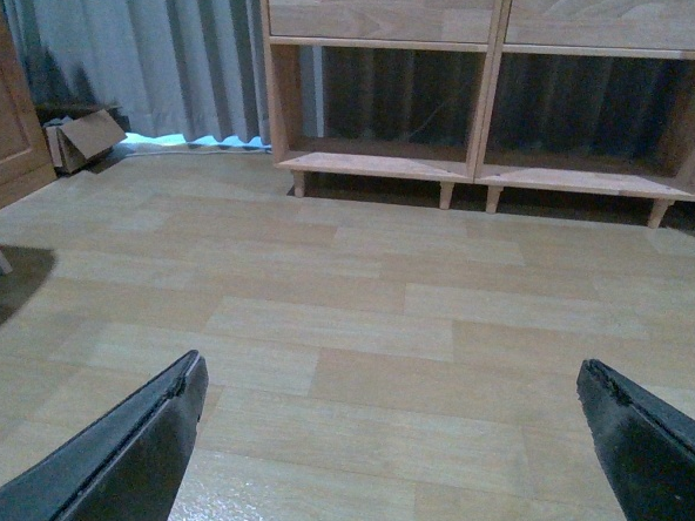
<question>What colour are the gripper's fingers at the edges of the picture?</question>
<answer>The gripper's fingers are black.</answer>
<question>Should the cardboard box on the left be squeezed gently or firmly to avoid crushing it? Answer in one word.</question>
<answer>Gently</answer>
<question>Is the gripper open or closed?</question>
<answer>It is open</answer>
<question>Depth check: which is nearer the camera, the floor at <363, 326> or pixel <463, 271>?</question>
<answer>The floor at <363, 326>.</answer>
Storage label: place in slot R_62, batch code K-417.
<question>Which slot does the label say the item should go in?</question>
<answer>Slot R_62</answer>
